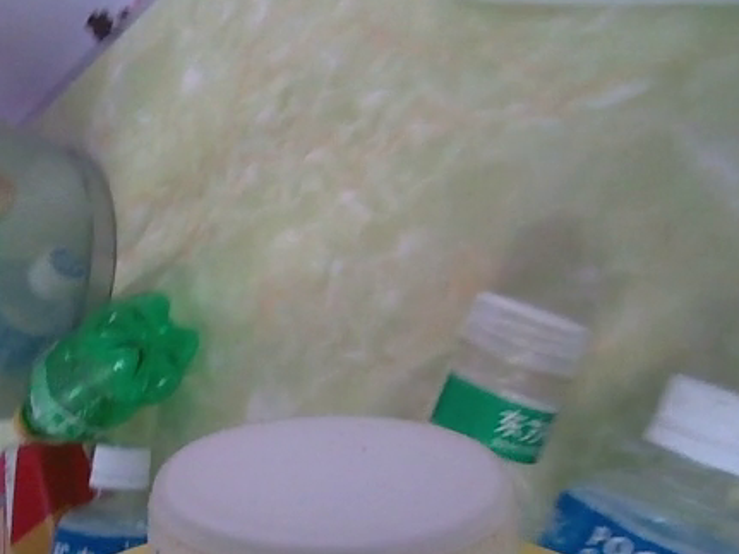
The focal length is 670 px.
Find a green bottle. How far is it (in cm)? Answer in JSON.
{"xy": [127, 357], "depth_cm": 34.4}
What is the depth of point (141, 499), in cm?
36.0
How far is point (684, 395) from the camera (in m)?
0.18
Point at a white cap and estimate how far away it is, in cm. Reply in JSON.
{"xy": [720, 429], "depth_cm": 17.4}
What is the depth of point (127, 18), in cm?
51.5
